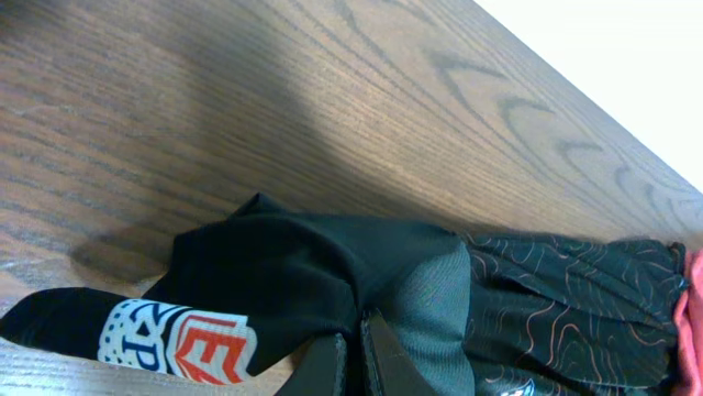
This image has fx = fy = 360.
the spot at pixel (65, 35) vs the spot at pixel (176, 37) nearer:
The spot at pixel (65, 35).
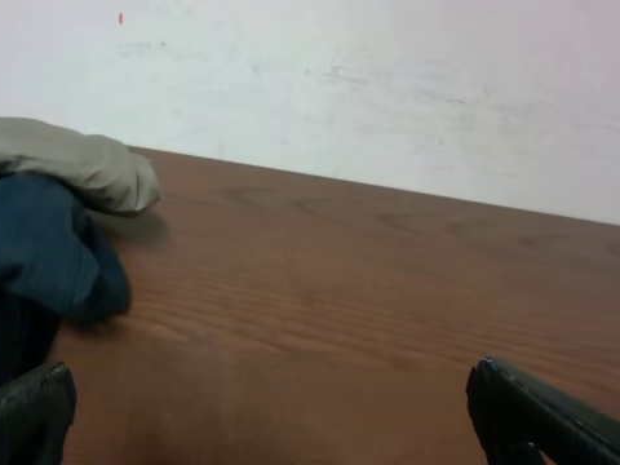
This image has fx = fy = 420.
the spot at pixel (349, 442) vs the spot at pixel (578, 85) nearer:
The spot at pixel (349, 442).
